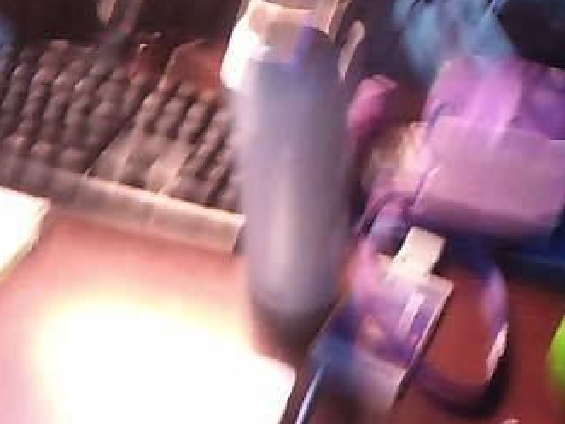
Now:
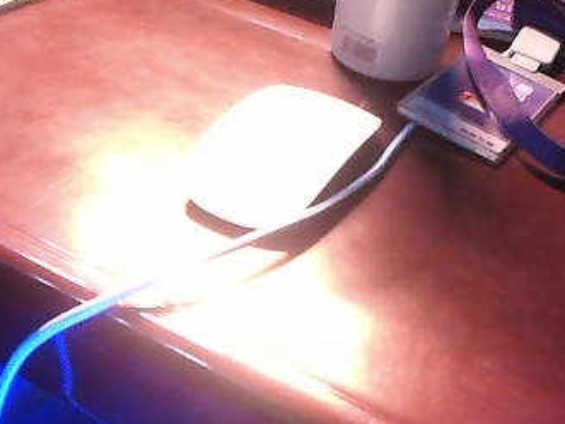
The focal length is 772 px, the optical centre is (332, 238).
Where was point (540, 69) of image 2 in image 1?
[429, 269]
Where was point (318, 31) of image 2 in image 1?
[234, 266]
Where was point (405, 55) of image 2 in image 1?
[310, 288]
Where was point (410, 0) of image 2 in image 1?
[305, 258]
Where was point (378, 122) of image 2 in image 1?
[292, 380]
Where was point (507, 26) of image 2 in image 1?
[398, 221]
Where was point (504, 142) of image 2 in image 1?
[403, 370]
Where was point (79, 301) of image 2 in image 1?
out of view
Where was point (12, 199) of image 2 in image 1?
out of view
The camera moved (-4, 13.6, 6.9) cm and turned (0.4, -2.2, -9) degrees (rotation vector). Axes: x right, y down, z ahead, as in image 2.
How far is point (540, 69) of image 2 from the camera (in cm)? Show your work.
Match in image 1: (429, 269)
Lens distortion: small
Corrected for the turn = (429, 269) rotated by (-0.4, 2.2, 9) degrees = (453, 292)
Parallax in y = 292 - 69 = 223 px
Pixels from centre = 292 - 238 = 54 px
Depth = (focal length * move down - pixels from centre * move ahead) / parallax = (772 * 13.6 - 54 * 6.9) / 223 = (10499.2 - 372.6) / 223 = 10126.6 / 223 = 45.4 cm
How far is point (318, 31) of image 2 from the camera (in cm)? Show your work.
Match in image 1: (234, 266)
Lens distortion: small
Corrected for the turn = (234, 266) rotated by (-0.4, 2.2, 9) degrees = (260, 258)
Parallax in y = 258 - 31 = 227 px
Pixels from centre = 258 - 238 = 20 px
Depth = (focal length * move down - pixels from centre * move ahead) / parallax = (772 * 13.6 - 20 * 6.9) / 227 = (10499.2 - 138) / 227 = 10361.2 / 227 = 45.6 cm
